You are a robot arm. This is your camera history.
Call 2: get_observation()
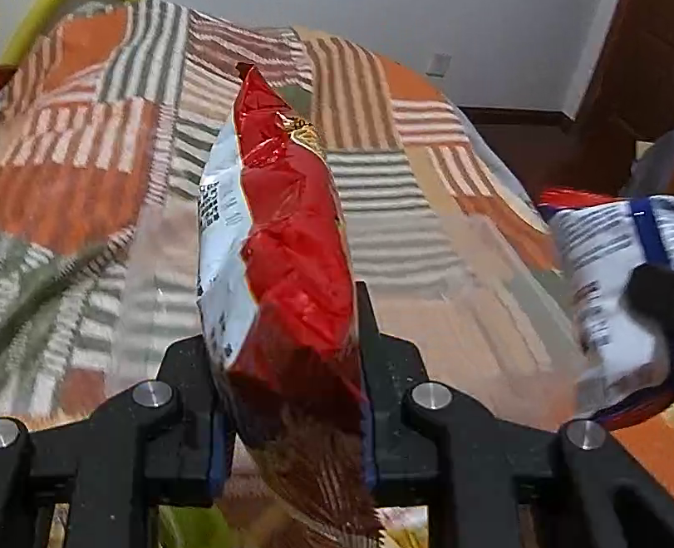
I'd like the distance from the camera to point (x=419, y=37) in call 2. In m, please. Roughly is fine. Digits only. 1.74
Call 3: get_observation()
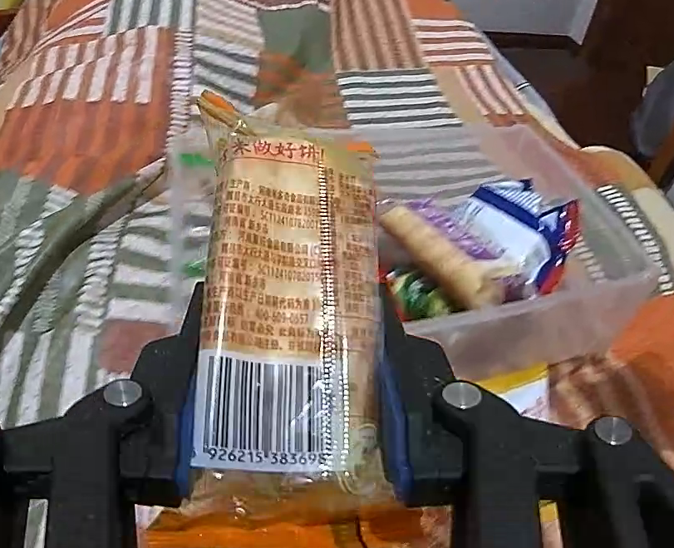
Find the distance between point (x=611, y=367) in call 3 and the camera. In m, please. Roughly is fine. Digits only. 0.30
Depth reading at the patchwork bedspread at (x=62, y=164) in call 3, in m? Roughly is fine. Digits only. 0.32
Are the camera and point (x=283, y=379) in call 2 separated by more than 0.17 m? nope
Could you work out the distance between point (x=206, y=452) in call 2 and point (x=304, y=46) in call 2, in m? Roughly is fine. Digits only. 0.81
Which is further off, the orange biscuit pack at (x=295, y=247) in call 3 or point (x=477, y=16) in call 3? point (x=477, y=16) in call 3
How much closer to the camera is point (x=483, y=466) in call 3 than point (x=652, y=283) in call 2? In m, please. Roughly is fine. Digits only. 0.09
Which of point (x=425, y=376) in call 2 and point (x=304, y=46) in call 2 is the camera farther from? point (x=304, y=46) in call 2
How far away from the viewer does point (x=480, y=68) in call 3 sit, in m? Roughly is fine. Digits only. 0.62
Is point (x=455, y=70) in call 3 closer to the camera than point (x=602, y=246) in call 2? nope
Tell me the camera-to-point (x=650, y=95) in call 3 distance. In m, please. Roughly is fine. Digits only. 1.57
